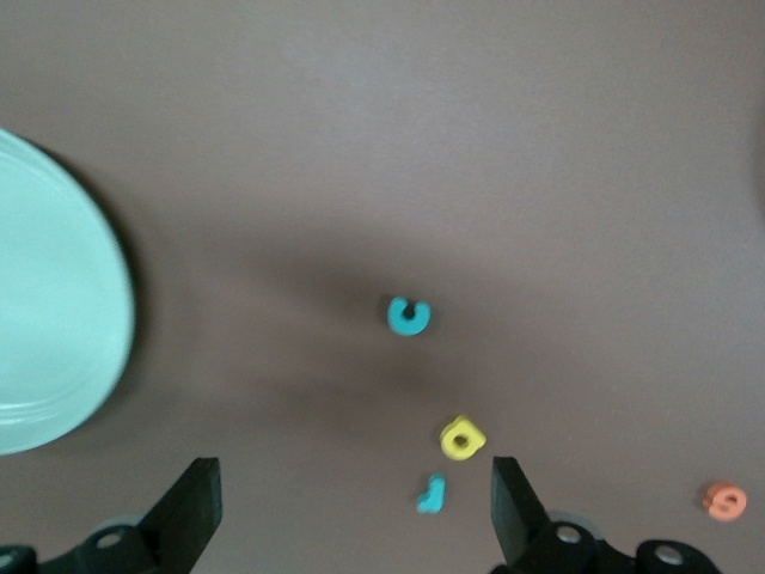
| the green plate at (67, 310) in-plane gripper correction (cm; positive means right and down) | -18, -4 |
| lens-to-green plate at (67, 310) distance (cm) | 28 |
